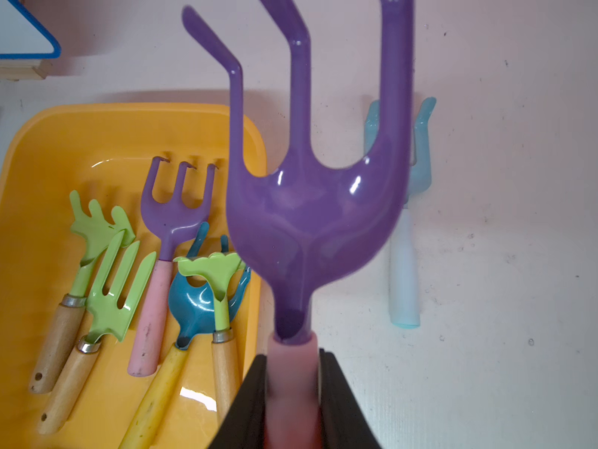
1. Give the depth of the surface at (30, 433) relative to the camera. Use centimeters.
Approximately 25.1 cm.
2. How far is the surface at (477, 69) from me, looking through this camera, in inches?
Approximately 11.2 in.
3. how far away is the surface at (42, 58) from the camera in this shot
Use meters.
Approximately 0.286 m.
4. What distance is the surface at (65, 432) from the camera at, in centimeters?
Approximately 25.3 cm.
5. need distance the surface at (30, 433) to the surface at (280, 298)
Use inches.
Approximately 14.0 in.
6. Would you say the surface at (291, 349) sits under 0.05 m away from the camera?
Nope.
